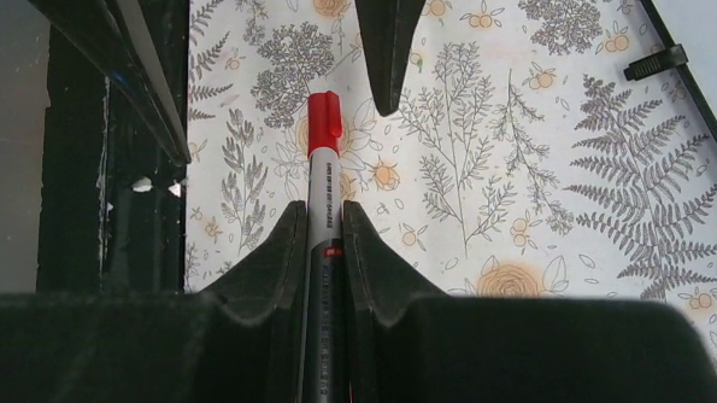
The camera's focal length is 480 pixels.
The Euclidean distance from the gripper fingertips to the marker is 63mm.
